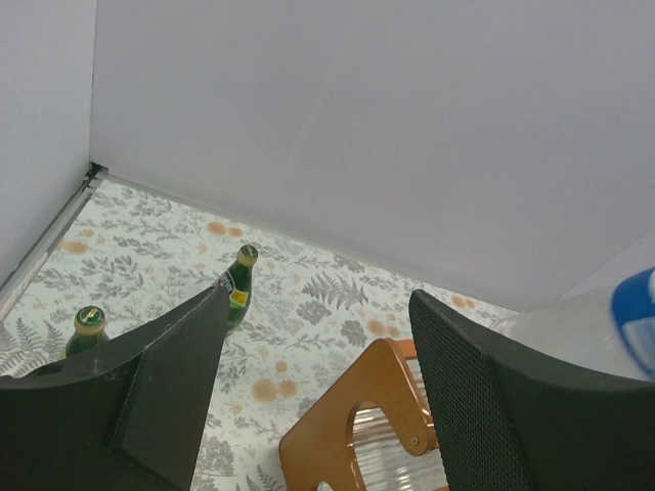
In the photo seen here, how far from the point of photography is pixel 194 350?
11.5cm

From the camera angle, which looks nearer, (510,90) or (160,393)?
(160,393)

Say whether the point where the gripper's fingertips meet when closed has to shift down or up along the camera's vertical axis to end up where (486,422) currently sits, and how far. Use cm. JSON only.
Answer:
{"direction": "down", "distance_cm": 1.7}

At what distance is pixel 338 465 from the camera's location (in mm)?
442

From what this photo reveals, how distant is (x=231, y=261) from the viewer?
2.586ft

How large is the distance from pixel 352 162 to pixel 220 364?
45.9 cm

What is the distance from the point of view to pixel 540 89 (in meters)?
0.71

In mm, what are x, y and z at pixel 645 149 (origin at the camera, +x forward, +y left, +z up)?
(785, -645, 197)

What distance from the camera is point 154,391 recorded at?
0.287ft

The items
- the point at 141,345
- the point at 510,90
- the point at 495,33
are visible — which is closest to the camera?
the point at 141,345

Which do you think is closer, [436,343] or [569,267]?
[436,343]

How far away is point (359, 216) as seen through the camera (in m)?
0.90

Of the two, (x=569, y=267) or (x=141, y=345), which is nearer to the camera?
(x=141, y=345)

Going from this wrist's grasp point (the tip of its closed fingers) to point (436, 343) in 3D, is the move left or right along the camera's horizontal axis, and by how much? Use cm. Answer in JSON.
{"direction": "right", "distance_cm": 3.5}

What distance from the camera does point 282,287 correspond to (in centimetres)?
79.7

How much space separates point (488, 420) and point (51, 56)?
68.0 centimetres

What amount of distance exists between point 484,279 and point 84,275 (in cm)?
89.8

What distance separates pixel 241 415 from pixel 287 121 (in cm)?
51.8

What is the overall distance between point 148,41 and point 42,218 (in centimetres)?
34.9

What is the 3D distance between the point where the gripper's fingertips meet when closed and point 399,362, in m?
0.25

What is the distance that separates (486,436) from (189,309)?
0.274 feet

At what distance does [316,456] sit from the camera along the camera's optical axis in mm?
484

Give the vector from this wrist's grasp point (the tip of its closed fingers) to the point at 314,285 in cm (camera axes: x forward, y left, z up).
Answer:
(68.6, 0.8, -5.8)

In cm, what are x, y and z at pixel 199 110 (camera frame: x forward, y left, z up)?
(74.4, 22.4, 25.7)

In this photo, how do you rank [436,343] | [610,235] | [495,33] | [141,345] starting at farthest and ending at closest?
[610,235] > [495,33] > [436,343] > [141,345]

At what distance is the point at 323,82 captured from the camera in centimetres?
70.7

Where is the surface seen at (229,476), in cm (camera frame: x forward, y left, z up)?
(52.9, 11.9, -30.2)
